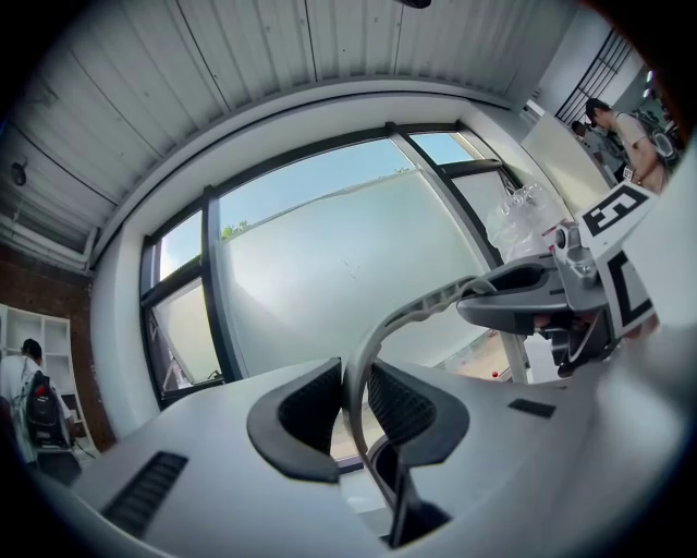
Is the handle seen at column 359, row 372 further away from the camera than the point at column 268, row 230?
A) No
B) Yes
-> A
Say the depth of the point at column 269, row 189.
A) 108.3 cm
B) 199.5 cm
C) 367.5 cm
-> A
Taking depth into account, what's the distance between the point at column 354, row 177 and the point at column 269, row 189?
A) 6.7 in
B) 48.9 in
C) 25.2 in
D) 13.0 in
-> C
